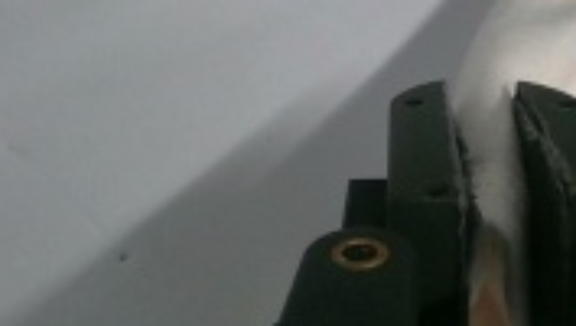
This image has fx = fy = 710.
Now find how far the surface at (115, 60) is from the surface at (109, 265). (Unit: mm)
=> 36 mm.
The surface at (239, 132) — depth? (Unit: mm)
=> 127 mm.
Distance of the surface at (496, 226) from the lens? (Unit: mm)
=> 85 mm.
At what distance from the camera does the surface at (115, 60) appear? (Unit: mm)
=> 126 mm.
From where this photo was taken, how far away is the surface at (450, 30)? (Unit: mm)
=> 152 mm.
